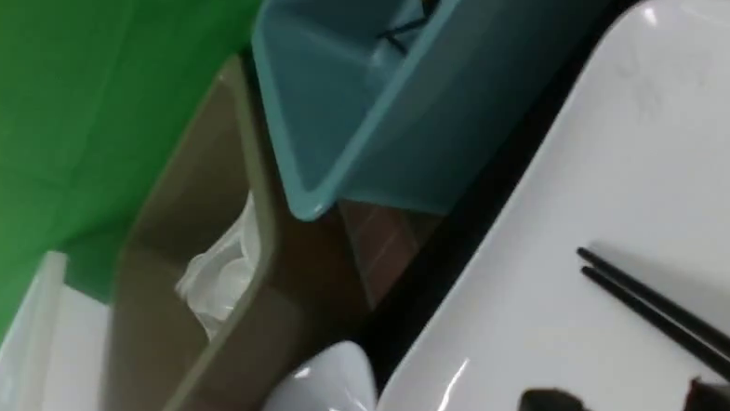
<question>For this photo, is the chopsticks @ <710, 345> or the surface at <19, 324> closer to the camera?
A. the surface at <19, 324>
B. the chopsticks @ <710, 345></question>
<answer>B. the chopsticks @ <710, 345></answer>
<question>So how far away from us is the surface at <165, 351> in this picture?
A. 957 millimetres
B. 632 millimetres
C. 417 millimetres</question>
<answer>B. 632 millimetres</answer>
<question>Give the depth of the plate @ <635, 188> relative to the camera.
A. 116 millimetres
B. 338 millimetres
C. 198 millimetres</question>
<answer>B. 338 millimetres</answer>
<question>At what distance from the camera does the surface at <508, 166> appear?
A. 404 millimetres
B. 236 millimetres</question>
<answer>A. 404 millimetres</answer>
